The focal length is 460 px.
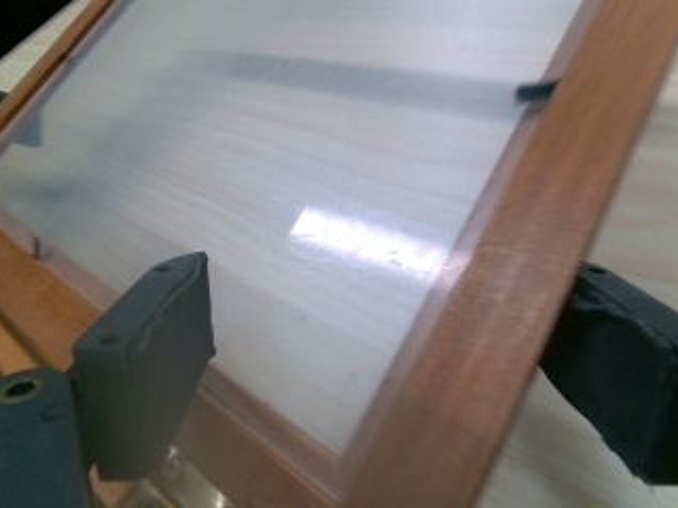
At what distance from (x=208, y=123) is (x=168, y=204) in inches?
2.26

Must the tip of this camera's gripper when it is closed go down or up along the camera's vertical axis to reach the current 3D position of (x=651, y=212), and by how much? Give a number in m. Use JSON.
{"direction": "up", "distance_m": 0.021}

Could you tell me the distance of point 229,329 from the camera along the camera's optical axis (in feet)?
0.55

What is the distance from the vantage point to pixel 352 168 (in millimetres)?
196

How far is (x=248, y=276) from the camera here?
0.592 feet

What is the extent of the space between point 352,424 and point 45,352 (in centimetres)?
8.0

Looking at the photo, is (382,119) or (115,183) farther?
(115,183)

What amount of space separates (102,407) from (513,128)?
0.17m

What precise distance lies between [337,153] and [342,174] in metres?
0.01

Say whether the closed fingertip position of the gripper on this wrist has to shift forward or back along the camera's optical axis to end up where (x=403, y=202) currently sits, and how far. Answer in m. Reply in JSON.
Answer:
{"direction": "forward", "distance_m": 0.063}

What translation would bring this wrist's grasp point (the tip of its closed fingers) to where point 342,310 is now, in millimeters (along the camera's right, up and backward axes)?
(-6, -11, -45)

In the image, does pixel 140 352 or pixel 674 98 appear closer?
pixel 140 352

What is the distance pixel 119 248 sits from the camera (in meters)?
0.22

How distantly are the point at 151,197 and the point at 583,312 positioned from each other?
21.0 centimetres

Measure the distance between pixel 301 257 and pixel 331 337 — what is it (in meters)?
0.04

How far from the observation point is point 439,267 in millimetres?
155

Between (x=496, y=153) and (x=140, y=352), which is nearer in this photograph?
(x=140, y=352)

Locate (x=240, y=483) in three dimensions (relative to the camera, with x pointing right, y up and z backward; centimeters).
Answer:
(-1.7, -4.0, -8.0)

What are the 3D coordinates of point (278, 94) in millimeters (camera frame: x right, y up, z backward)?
(-33, 86, -247)

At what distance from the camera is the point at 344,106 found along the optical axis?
0.727ft

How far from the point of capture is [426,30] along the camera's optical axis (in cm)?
23.6

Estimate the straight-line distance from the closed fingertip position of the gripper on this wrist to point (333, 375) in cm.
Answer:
4.5

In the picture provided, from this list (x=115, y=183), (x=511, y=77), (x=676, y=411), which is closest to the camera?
(x=676, y=411)

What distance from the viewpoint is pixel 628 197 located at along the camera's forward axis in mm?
147

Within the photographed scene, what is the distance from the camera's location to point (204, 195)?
218 millimetres

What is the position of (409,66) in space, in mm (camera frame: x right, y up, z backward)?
(34, 91, -223)

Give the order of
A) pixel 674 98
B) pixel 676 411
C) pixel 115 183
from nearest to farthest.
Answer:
1. pixel 676 411
2. pixel 674 98
3. pixel 115 183
